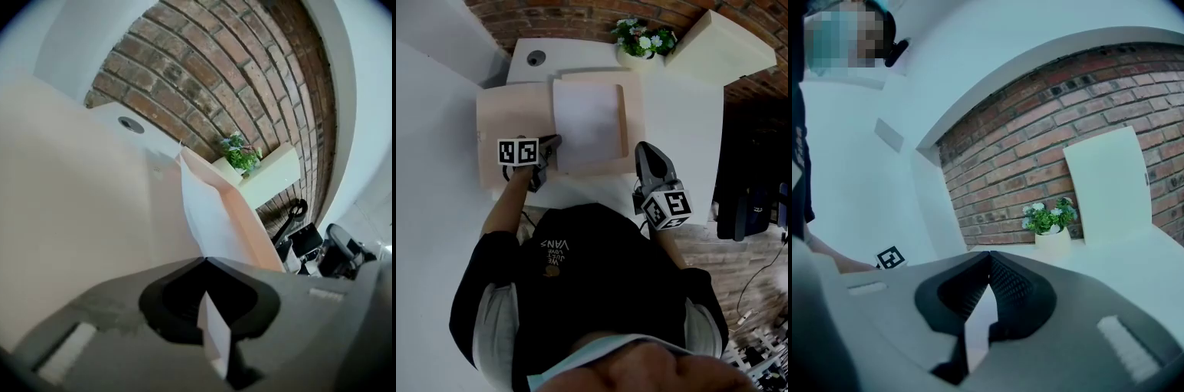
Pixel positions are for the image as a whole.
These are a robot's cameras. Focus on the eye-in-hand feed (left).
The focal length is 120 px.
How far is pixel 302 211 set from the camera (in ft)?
2.247

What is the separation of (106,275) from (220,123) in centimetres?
42.9

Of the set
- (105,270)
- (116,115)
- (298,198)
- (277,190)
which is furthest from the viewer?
(298,198)

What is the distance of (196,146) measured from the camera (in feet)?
1.262

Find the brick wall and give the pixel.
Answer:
[207, 77]

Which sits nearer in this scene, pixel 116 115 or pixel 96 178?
pixel 96 178

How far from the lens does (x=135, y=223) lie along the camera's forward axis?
0.371 ft

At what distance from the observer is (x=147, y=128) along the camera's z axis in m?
0.267

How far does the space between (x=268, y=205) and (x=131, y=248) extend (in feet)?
2.925

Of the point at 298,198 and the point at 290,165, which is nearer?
the point at 290,165

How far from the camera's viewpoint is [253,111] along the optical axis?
31.1cm

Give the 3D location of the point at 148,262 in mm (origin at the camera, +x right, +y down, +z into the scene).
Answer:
(-46, 63, 98)

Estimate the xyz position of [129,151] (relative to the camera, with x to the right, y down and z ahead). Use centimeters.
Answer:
(-11.0, -7.3, 17.2)

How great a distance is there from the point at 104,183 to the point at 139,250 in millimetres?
82

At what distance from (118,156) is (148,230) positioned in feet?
0.394

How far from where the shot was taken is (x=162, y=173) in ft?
0.664

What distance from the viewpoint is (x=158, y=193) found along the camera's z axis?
0.166 m

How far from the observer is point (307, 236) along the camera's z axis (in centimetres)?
123.8
